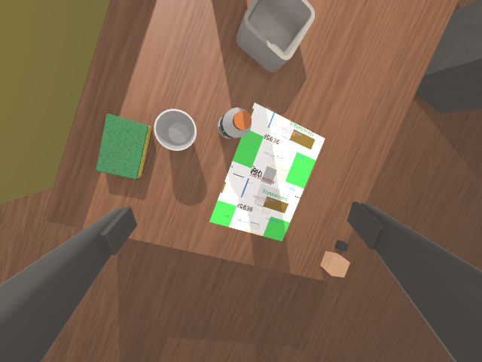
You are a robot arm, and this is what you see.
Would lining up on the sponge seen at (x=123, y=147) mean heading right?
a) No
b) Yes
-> a
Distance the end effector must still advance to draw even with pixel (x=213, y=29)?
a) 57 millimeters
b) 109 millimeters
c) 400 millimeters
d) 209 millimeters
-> c
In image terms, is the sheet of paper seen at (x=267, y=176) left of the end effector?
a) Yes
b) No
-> b
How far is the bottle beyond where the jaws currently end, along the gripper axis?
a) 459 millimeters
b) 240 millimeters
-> b
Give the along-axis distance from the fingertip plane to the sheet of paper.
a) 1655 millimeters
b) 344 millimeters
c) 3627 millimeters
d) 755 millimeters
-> b
